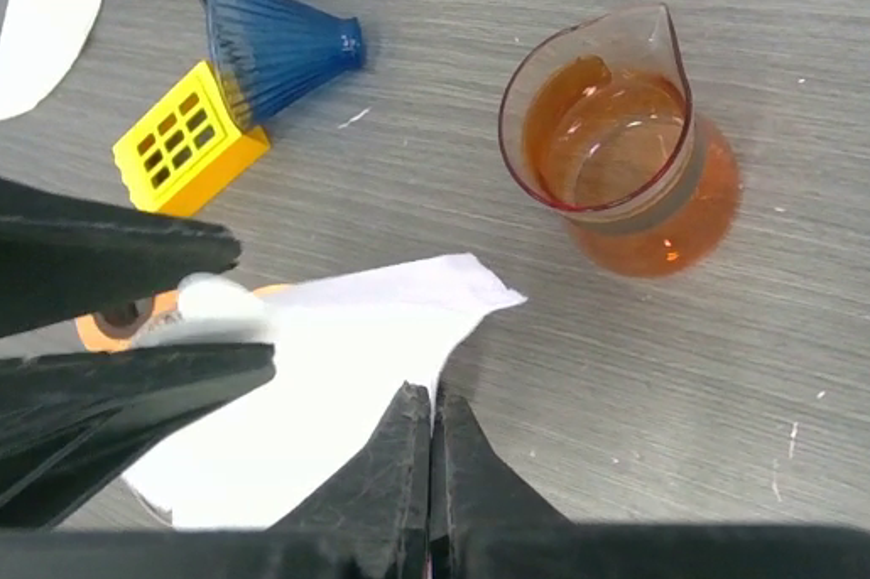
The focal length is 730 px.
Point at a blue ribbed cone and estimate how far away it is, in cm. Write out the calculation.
Pixel: (284, 48)
Edge pixels: (211, 59), (324, 14)
Size in the image = sqrt((324 - 211)^2 + (59 - 14)^2) = 122 px
Actual size: about 7.3 cm
Depth = focal length * actual size / size in the image = 730 * 7.3 / 122 = 43.7 cm
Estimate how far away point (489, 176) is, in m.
0.422
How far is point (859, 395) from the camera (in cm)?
33.6
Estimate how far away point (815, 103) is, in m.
0.353
